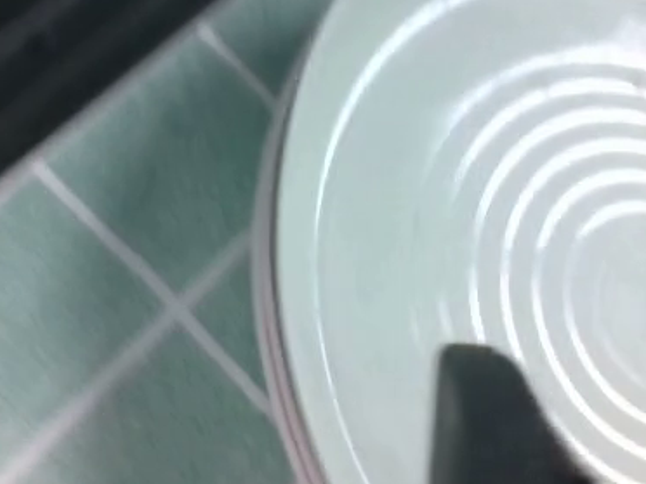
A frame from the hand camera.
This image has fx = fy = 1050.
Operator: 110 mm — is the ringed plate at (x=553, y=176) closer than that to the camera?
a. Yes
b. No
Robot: b
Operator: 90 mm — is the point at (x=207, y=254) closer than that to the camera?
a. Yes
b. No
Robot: b
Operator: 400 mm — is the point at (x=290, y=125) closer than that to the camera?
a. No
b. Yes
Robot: b
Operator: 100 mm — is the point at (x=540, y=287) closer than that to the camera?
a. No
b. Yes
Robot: a
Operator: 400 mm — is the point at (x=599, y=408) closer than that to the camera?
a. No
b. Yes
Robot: b
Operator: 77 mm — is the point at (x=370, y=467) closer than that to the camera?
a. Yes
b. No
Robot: b
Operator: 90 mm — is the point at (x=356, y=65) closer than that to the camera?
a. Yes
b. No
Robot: b
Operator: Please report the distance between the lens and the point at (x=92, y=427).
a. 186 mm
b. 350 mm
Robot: a
